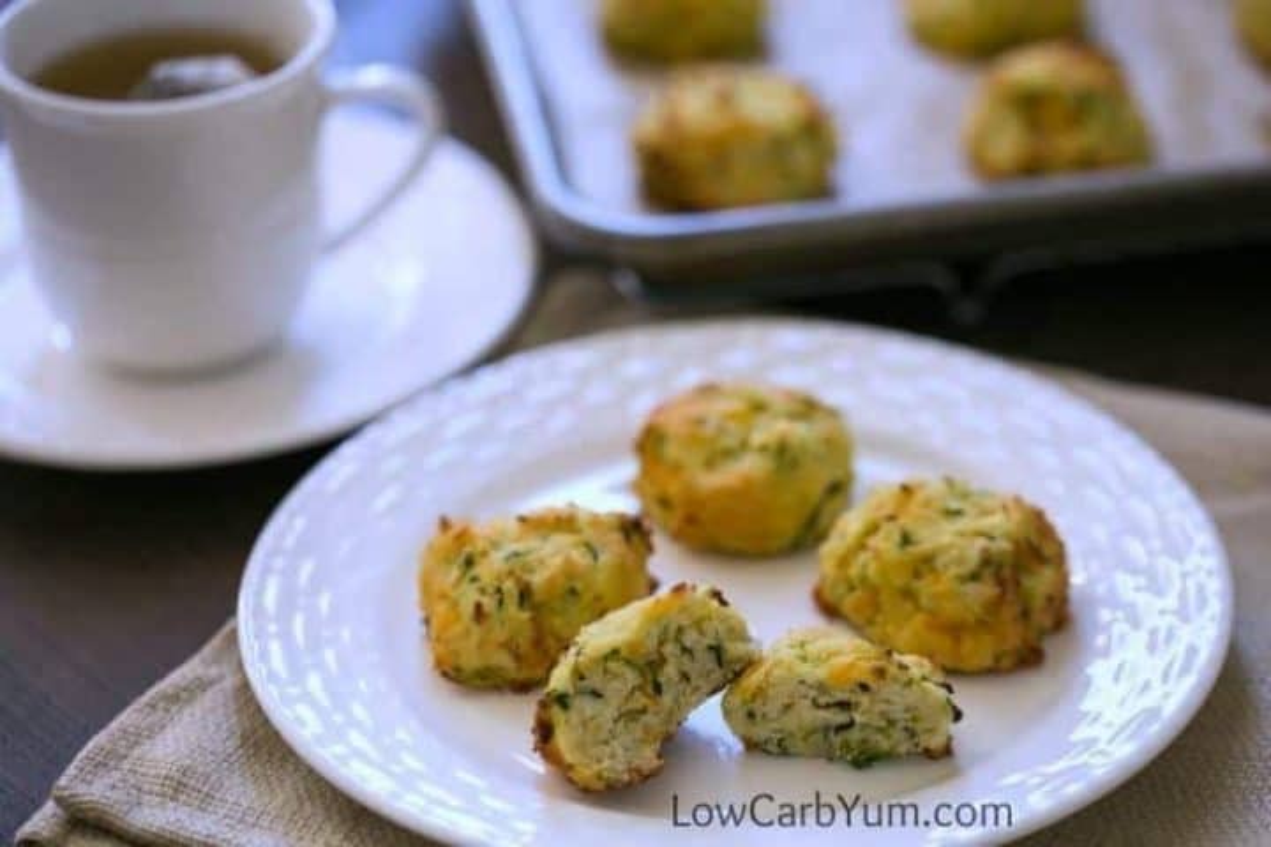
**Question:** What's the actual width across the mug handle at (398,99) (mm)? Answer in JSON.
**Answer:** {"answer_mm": 34}

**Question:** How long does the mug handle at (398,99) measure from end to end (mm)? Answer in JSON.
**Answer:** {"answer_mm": 54}

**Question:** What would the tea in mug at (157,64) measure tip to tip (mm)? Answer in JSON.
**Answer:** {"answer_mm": 68}

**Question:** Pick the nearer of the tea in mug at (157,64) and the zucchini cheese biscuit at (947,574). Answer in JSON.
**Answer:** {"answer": "zucchini cheese biscuit"}

